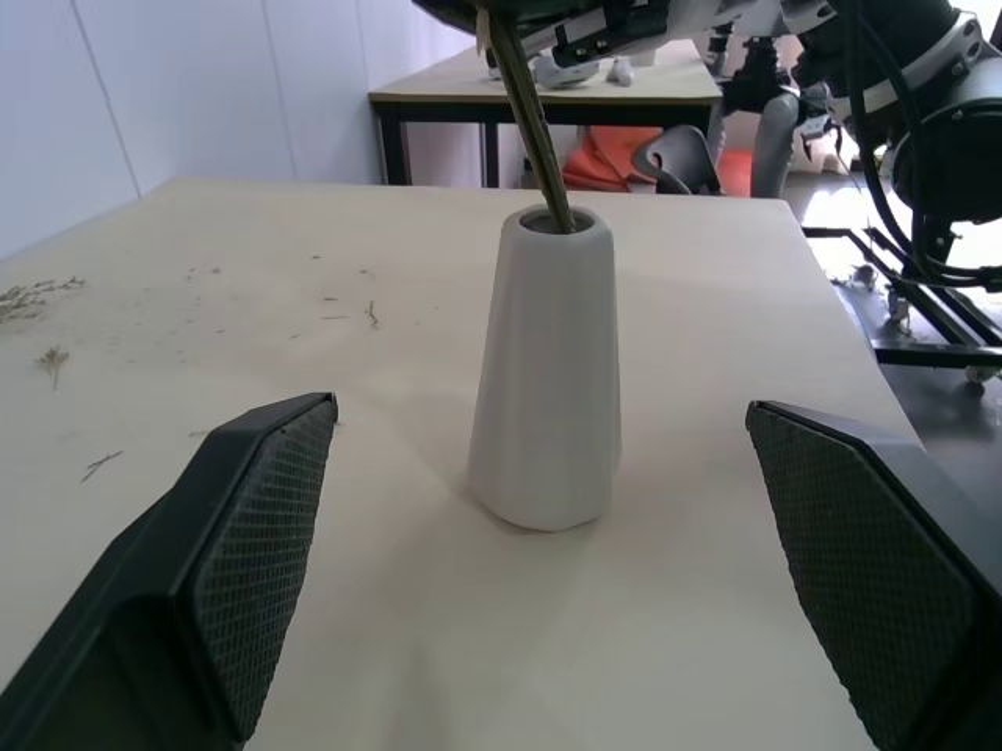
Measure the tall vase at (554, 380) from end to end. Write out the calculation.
Physical size ≈ 14.0 cm
Edge pixels: (534, 527), (579, 210)
Size in pixels = √((579 − 534)² + (527 − 210)²) = 320 px
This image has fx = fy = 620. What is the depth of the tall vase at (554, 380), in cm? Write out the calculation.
Depth = focal length × physical size ÷ size in pixels = 620 × 14.0 ÷ 320 = 27.1 cm
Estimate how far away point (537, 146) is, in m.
0.21
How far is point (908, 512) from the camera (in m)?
0.07
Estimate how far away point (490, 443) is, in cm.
27.4
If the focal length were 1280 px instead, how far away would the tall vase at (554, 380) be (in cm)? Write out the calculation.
Depth = focal length × physical size ÷ size in pixels = 1280 × 14.0 ÷ 320 = 56.0 cm
